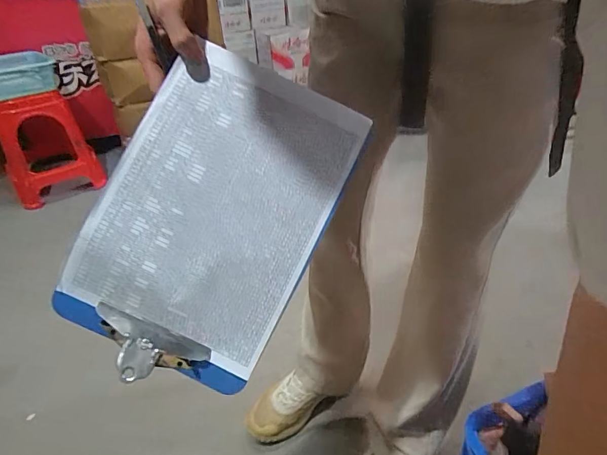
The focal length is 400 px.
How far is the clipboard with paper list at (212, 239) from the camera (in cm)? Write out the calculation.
Edges: (290, 80), (149, 363)
Physical span ≈ 31.8 cm
Apparent span = √((290 - 149)² + (363 - 80)²) = 316 px
Distance from the camera = focal length · physical span / apparent span = 400 · 31.8 / 316 = 40.3 cm
